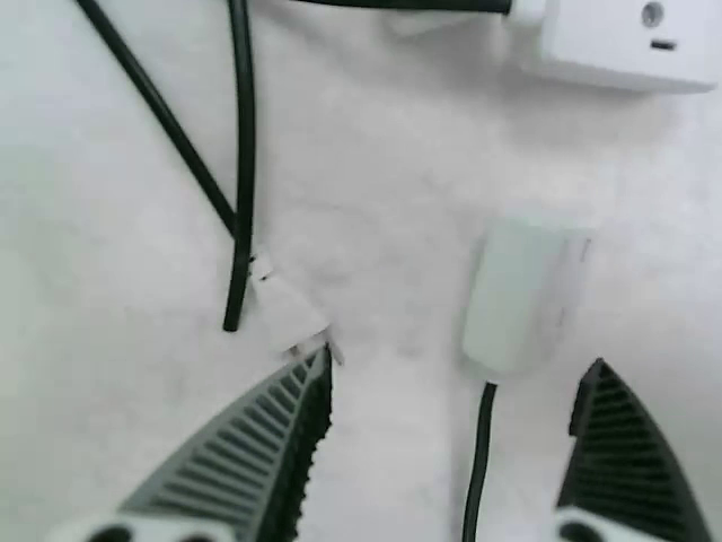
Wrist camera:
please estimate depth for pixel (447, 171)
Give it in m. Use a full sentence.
The z-distance from the camera to pixel (447, 171) is 0.143 m.
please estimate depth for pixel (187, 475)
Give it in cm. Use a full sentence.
Pixel (187, 475) sits 8.8 cm from the camera.
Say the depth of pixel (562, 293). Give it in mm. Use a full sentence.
The depth of pixel (562, 293) is 158 mm.
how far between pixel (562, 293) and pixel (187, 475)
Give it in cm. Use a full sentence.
From pixel (562, 293) to pixel (187, 475) it is 11.9 cm.
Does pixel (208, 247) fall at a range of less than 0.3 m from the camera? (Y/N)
Y
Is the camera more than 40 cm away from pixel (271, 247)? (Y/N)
N
